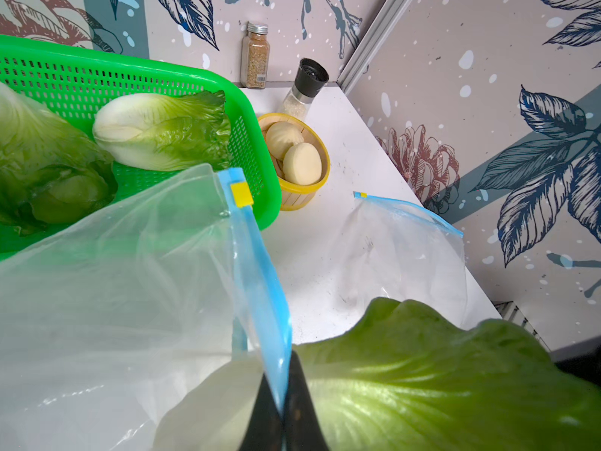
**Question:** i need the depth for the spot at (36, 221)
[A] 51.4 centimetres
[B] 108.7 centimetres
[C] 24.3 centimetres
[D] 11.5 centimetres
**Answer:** C

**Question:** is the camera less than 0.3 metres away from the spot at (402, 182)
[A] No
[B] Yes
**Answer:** A

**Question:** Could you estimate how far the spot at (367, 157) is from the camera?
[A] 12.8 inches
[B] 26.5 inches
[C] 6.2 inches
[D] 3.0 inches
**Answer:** B

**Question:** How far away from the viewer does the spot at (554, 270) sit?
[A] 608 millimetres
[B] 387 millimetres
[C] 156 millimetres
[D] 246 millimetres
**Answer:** A

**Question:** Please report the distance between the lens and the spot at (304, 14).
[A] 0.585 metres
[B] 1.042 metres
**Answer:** A

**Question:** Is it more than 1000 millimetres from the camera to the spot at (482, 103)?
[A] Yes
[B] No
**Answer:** B

